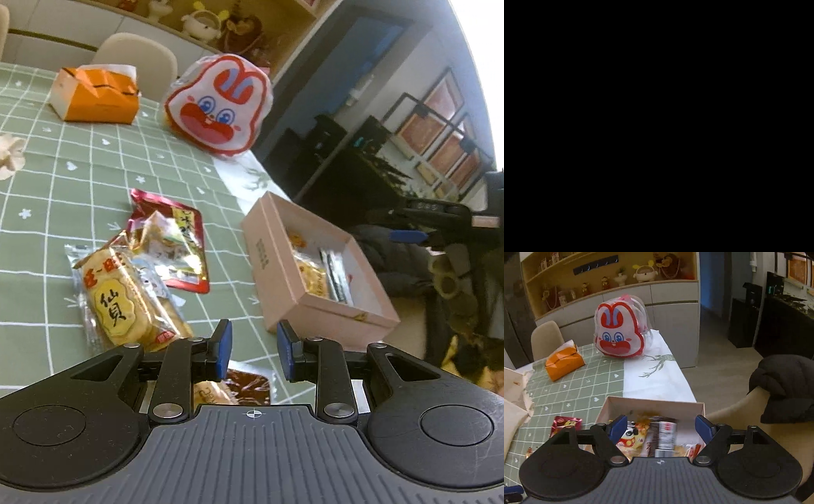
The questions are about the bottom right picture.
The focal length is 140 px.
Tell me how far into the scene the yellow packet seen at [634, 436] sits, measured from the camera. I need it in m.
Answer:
0.267m
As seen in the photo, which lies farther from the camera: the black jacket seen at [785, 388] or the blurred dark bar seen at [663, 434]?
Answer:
The black jacket
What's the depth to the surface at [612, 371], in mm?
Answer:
460mm
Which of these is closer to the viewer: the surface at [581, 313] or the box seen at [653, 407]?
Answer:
The box seen at [653, 407]
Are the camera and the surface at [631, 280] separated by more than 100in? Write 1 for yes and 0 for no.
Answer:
0
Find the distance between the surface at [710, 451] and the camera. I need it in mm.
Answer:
63mm
